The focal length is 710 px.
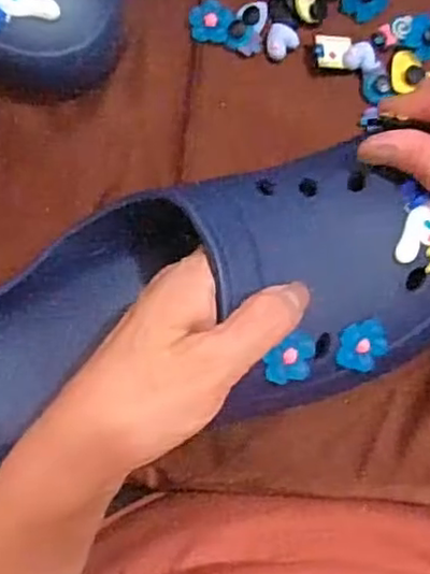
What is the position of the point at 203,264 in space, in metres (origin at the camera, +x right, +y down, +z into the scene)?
(-0.005, -0.009, 0.285)

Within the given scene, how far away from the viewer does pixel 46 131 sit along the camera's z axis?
40.3 cm

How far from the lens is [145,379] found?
0.256 metres

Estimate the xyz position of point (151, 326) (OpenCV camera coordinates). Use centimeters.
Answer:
(-2.4, 1.5, 27.1)

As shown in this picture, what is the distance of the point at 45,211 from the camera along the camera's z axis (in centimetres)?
39.0

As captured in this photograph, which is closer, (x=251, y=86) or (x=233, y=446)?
(x=233, y=446)

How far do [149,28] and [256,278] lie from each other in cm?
20.0

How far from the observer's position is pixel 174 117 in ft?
1.330

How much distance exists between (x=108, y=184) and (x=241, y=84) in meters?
0.095

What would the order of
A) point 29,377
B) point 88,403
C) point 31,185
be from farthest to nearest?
point 31,185 → point 29,377 → point 88,403

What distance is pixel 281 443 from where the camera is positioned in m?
0.368

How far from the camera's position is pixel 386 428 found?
36.7 cm

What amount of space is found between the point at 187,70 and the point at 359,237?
0.158m

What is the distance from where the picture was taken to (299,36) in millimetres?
413

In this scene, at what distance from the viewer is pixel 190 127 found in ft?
1.326

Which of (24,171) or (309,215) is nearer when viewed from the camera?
(309,215)

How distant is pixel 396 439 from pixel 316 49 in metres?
0.218

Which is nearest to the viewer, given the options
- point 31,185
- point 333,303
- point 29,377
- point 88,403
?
point 88,403

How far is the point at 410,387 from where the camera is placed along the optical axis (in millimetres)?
368

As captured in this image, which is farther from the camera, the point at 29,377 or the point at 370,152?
the point at 29,377

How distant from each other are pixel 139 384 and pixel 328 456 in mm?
150

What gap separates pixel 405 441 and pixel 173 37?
260mm

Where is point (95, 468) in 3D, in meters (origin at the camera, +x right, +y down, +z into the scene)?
(-0.045, 0.067, 0.262)
